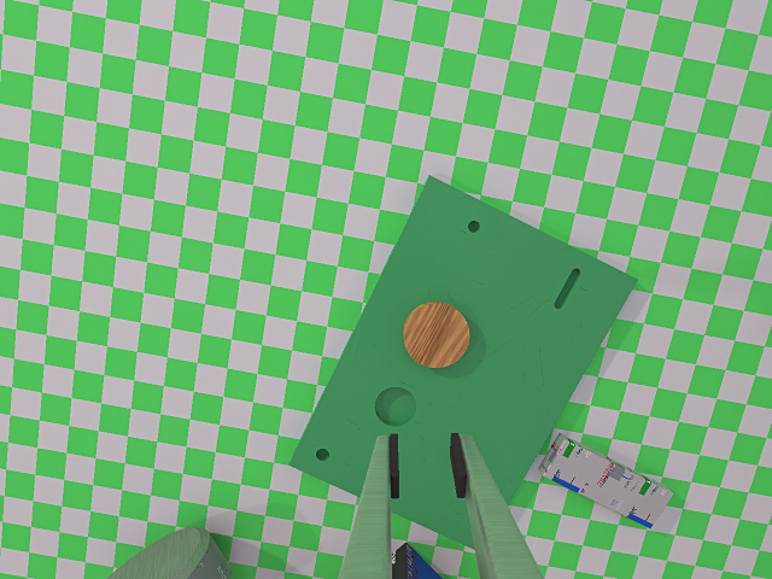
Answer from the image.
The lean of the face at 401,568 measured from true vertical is 0°.
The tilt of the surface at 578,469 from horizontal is 0°.
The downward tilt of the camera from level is 82°.
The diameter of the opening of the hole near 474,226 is 7 mm.
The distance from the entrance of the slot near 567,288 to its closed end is 5 mm.
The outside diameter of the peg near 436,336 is 39 mm.
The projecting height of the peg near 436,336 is 7 mm.
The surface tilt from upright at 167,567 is 0°.
